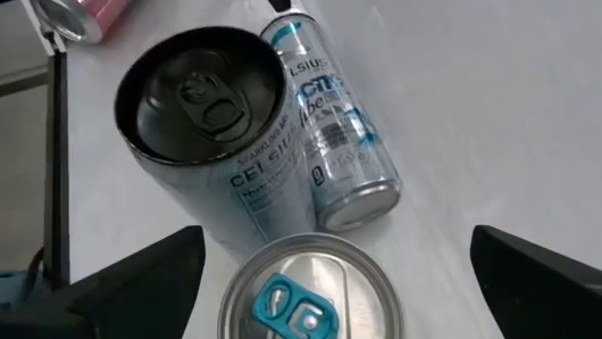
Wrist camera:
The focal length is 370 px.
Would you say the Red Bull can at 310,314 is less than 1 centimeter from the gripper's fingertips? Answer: No.
